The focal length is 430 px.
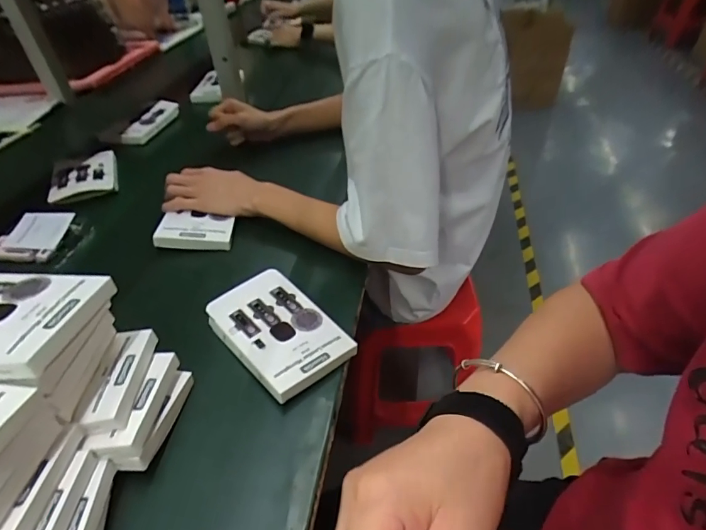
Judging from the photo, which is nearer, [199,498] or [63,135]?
[199,498]

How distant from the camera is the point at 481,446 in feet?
0.740

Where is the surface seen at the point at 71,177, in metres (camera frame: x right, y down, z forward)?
(-0.482, -0.150, 0.754)

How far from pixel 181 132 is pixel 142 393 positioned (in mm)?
749

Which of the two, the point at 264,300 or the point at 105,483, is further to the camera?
the point at 264,300

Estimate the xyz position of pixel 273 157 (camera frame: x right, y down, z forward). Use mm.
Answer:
(-164, -222, 898)

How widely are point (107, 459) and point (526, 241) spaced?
6.020 ft

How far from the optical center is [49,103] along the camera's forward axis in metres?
1.037

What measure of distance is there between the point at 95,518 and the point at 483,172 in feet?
2.106

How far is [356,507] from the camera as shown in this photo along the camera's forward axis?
200 mm

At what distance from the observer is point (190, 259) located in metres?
0.656

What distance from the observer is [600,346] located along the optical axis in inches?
13.13

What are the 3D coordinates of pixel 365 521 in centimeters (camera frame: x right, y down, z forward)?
(0.6, 11.8, 19.5)

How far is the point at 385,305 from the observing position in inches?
31.50

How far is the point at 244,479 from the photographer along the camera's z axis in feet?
1.252

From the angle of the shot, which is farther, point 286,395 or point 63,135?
point 63,135

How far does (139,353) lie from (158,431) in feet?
0.250

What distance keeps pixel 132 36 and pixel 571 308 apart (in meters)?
1.575

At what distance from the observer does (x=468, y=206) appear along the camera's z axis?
699 millimetres

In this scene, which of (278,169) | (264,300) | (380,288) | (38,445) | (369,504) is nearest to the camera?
(369,504)

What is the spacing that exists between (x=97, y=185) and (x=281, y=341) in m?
0.485

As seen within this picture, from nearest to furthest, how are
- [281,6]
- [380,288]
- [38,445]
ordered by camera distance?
[38,445]
[380,288]
[281,6]

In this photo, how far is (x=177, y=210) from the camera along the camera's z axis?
0.651 m
